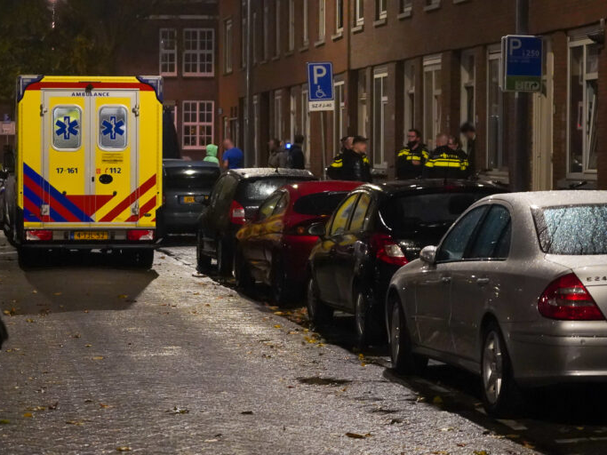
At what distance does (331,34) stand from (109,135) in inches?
845

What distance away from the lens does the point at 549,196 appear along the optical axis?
32.9 feet

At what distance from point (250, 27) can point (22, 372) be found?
29.2 meters

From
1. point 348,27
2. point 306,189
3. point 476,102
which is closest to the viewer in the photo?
point 306,189

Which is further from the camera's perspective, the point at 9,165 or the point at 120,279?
the point at 9,165

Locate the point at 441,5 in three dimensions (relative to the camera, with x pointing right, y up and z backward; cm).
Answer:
(283, 455, -3293)

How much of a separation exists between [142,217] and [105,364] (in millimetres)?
10983

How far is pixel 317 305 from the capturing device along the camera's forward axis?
15.7 m

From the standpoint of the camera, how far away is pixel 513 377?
948 cm

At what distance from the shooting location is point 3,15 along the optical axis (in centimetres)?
6616

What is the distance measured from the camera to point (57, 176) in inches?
915

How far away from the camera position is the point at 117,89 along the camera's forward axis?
75.8 feet

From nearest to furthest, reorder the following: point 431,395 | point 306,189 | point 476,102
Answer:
point 431,395, point 306,189, point 476,102

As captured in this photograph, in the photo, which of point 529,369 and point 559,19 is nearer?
point 529,369

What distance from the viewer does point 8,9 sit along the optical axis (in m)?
66.3

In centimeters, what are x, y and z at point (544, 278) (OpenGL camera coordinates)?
(137, -29, -911)

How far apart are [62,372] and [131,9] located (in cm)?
6018

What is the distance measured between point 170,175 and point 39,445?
2180 centimetres

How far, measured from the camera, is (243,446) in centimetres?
881

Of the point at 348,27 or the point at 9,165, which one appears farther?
the point at 348,27

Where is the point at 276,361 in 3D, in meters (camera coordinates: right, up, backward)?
(-0.21, -1.07, -12.86)

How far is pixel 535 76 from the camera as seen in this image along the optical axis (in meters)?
17.4

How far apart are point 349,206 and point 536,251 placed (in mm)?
5584
